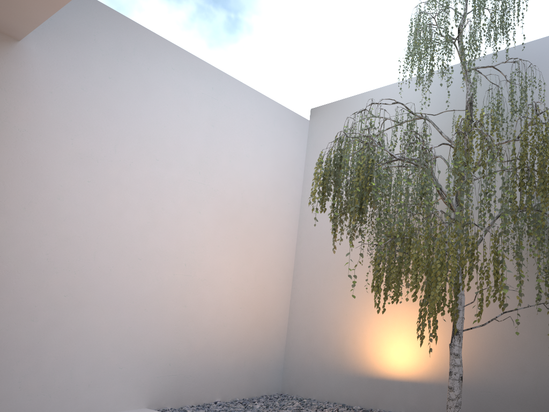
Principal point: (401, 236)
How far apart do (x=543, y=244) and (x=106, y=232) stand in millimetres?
3432

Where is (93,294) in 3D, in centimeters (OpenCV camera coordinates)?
(-236, 44, 346)

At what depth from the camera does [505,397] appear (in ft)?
11.9

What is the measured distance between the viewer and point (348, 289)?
4.72m

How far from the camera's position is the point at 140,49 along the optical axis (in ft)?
12.7

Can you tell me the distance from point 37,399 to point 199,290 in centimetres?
139

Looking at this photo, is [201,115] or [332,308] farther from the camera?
[332,308]

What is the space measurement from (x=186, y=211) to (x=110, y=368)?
4.69ft

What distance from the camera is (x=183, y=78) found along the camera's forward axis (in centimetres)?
419

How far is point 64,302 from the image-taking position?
3.29 metres

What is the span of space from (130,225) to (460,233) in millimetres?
2855

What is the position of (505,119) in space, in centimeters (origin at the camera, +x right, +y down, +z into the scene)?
(89, -102, 393)

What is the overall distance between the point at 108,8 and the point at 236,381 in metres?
3.49

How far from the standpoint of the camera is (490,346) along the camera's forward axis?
378 cm

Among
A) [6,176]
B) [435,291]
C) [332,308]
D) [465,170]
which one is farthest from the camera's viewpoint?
[332,308]

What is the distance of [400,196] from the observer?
276 cm

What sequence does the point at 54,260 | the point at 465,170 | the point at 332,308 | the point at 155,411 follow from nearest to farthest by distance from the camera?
the point at 465,170 → the point at 54,260 → the point at 155,411 → the point at 332,308

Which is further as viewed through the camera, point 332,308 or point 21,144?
point 332,308

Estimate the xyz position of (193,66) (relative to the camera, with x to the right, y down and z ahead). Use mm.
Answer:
(-2009, -1612, 4285)

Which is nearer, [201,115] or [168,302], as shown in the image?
[168,302]

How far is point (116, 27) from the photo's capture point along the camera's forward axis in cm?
371

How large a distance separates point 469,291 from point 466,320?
26 cm

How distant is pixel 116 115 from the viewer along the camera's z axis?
3674mm
